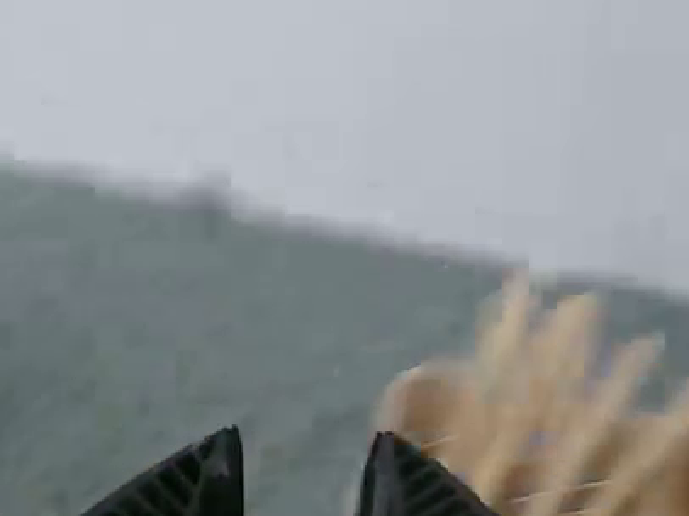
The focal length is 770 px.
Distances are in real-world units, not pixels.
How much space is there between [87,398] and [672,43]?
0.375 m

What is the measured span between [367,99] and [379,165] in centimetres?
4.8

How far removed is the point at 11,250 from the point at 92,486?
198mm

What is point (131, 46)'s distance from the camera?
50.6cm

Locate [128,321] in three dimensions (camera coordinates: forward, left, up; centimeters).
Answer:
(45.0, 12.9, -3.8)

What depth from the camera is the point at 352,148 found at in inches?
20.60

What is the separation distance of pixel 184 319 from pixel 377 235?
0.482 feet

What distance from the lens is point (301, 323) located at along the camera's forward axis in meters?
0.459

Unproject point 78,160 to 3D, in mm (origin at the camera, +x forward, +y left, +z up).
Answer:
(569, 200, 74)

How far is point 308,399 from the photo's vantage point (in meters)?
0.412

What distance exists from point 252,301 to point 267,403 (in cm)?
8.2

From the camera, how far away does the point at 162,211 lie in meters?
0.528

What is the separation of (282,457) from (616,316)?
0.255 meters

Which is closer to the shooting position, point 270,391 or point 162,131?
point 270,391

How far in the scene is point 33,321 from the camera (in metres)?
0.443

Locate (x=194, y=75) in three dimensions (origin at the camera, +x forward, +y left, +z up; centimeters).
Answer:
(51.0, 10.0, 12.1)

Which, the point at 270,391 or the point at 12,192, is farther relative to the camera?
the point at 12,192

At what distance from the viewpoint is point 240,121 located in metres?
0.525

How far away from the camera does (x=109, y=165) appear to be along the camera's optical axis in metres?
0.568

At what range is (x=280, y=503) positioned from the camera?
361mm

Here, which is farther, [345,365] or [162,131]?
[162,131]
